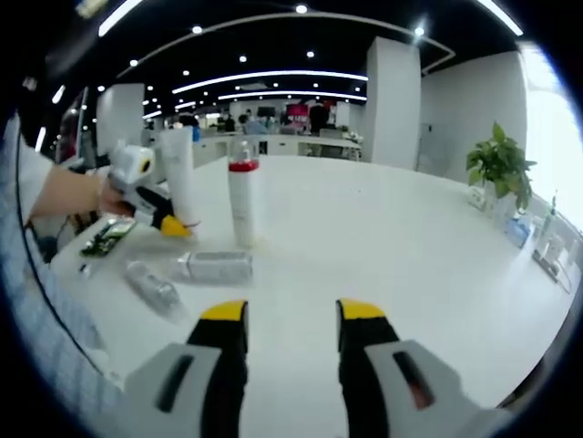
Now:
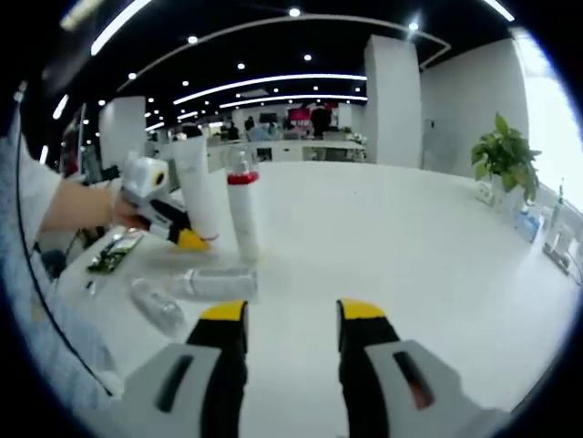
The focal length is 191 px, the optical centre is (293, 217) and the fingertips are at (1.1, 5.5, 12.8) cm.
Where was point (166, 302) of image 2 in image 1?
[162, 283]
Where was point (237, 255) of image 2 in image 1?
[233, 240]
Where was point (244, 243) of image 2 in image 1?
[240, 229]
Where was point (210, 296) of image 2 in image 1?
[206, 280]
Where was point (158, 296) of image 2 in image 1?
[154, 277]
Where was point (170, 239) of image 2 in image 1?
[154, 225]
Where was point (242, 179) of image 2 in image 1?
[243, 167]
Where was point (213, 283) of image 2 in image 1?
[209, 266]
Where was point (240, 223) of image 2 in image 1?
[239, 209]
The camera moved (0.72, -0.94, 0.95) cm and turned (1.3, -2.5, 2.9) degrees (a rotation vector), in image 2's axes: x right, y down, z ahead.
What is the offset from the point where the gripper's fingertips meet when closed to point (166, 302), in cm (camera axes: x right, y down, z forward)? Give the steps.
Match in image 1: (162, 283)
Lens distortion: too large to triangulate
Estimated depth ≈ 16.5 cm
Right of the camera ≈ -14.3 cm
Down from the camera ≈ 9.6 cm
From the fingertips = (right, down, depth) - fingertips = (-14.3, 9.6, 16.5) - (1.1, 5.5, 12.8) = (-15.4, 4.1, 3.7) cm
Between the fingers? no
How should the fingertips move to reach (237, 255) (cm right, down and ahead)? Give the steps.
Match in image 1: (233, 240)
Lens distortion: small
Without the rotation = (233, 240) rotated by (-1.3, 2.5, -2.9) degrees = (243, 247)
Disparity in y = 247 - 255 = -8 px, too small to triangulate
Estimated depth ≈ 30.8 cm
Right of the camera ≈ -9.4 cm
Down from the camera ≈ 6.3 cm
From the fingertips = (right, down, depth) - fingertips = (-9.4, 6.3, 30.8) - (1.1, 5.5, 12.8) = (-10.5, 0.8, 18.0) cm
Between the fingers? no
